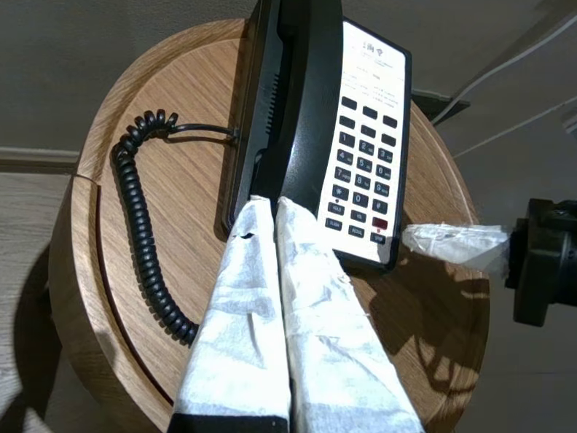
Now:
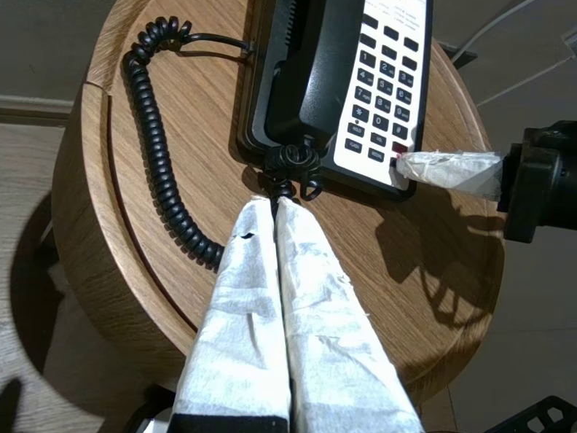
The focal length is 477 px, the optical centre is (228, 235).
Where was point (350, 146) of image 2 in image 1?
[330, 224]
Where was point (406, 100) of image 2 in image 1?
[386, 176]
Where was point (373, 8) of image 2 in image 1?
[352, 90]
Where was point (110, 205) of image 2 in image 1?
[97, 293]
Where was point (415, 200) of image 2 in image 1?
[398, 268]
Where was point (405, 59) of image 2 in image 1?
[384, 136]
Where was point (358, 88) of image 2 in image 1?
[338, 168]
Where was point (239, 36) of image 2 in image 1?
[225, 118]
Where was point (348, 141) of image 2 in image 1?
[328, 220]
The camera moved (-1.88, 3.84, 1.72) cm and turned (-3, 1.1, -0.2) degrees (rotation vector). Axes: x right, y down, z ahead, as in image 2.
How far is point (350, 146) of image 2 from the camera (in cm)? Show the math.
Same point in image 1: (330, 224)
Lens distortion: small
With the camera's turn undone = (330, 224) rotated by (3, -1.1, 0.2) degrees = (321, 199)
Disparity in y = 199 - 146 = 53 px
Pixels from centre = 199 - 235 = -36 px
Depth = (focal length · move down - pixels from centre · move ahead) / disparity = (477 · 3.84 - (-36) · 1.72) / 53 = (1831.68 - (-61.92)) / 53 = 1893.6 / 53 = 35.7 cm
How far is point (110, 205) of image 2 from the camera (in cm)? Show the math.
Same point in image 1: (97, 293)
Lens distortion: small
With the camera's turn undone = (97, 293) rotated by (3, -1.1, 0.2) degrees = (88, 268)
Disparity in y = 268 - 205 = 63 px
Pixels from centre = 268 - 235 = 33 px
Depth = (focal length · move down - pixels from centre · move ahead) / disparity = (477 · 3.84 - 33 · 1.72) / 63 = (1831.68 - 56.76) / 63 = 1774.92 / 63 = 28.2 cm
